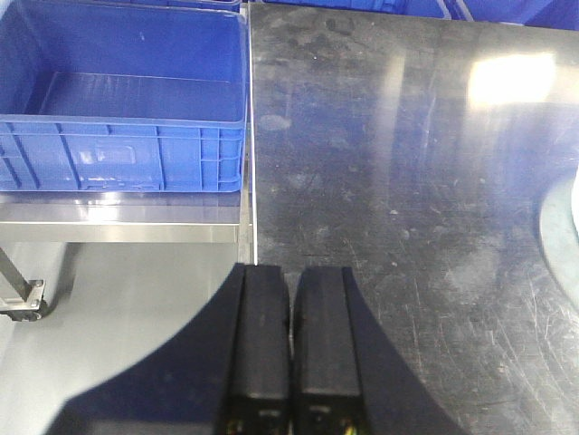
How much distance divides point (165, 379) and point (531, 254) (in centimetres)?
27.0

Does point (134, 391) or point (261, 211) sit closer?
point (134, 391)

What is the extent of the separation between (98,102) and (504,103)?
26.97 inches

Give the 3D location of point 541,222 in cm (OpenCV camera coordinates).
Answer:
(17.2, 1.7, 29.8)

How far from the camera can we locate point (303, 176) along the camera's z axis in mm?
297

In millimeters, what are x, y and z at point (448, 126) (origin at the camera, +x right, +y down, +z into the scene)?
(130, -55, 350)

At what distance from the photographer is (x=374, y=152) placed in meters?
0.320

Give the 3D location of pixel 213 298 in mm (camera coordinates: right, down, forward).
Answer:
(-15, 22, 98)

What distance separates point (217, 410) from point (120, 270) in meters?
0.966

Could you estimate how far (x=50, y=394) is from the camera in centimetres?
81.3

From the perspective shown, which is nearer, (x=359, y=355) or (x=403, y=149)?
(x=359, y=355)

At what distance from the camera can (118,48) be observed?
2.716 feet

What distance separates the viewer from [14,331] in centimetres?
86.7

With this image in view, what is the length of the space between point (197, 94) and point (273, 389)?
0.832 m

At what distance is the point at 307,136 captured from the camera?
322 millimetres

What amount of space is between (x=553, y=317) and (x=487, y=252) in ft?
0.159

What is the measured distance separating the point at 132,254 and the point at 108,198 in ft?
1.077

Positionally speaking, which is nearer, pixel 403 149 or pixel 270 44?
pixel 403 149

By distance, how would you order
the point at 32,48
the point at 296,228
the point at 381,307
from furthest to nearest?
the point at 32,48
the point at 296,228
the point at 381,307

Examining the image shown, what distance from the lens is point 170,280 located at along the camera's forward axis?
3.151 ft

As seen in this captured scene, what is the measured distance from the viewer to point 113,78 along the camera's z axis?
860mm

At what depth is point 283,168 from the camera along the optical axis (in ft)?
0.985

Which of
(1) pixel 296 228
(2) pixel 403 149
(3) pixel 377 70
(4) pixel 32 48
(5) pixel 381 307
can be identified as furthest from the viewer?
(4) pixel 32 48
